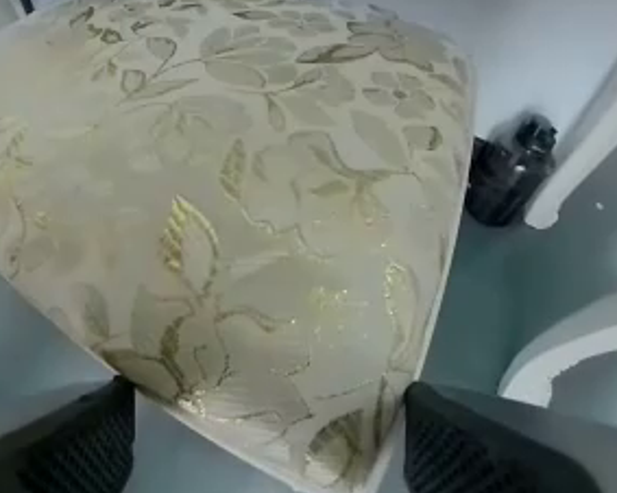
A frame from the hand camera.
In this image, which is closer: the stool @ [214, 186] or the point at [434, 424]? point at [434, 424]
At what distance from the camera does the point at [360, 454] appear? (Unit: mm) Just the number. 71
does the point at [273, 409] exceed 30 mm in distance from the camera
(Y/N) Y.
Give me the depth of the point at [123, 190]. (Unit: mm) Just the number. 89
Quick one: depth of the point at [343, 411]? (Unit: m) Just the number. 0.074
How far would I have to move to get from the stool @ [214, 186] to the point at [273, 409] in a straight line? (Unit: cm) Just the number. 6.2
